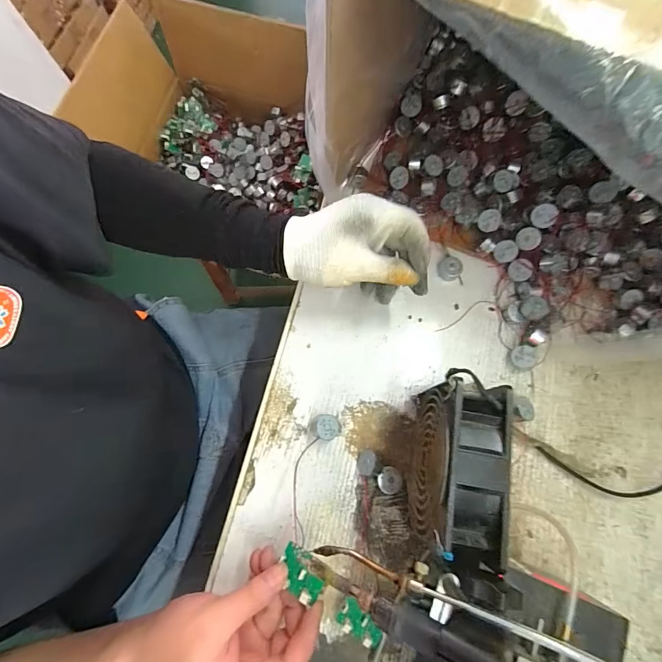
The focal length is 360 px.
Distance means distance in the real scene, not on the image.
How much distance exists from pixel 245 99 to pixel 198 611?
775mm

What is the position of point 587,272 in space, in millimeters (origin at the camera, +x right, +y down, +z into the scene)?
(274, -62, 386)

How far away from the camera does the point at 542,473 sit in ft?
1.156

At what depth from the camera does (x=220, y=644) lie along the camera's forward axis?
252 millimetres

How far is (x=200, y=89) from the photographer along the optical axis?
26.95 inches

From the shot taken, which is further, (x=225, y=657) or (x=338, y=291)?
(x=338, y=291)

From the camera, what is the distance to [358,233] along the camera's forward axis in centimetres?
29.8

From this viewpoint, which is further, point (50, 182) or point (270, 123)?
point (270, 123)

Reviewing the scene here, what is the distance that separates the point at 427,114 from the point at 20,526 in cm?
53.9

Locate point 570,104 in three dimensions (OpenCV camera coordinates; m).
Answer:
(0.132, -0.125, 0.199)

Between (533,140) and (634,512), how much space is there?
0.396 metres

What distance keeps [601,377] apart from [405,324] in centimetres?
21.0

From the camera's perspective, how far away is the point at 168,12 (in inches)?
22.69

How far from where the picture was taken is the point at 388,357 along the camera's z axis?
1.248ft

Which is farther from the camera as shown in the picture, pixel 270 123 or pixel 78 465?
pixel 270 123

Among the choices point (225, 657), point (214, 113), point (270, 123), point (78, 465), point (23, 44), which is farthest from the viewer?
point (23, 44)

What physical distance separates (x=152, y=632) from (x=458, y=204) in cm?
46.7

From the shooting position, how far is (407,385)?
373 millimetres

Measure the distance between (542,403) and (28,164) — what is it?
0.479m

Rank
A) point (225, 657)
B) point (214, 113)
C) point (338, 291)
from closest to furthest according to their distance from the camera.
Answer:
point (225, 657), point (338, 291), point (214, 113)

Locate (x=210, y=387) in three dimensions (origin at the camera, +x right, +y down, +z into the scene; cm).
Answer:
(-16.3, 7.6, 48.7)

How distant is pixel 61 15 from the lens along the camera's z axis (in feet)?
3.295

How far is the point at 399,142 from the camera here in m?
0.430
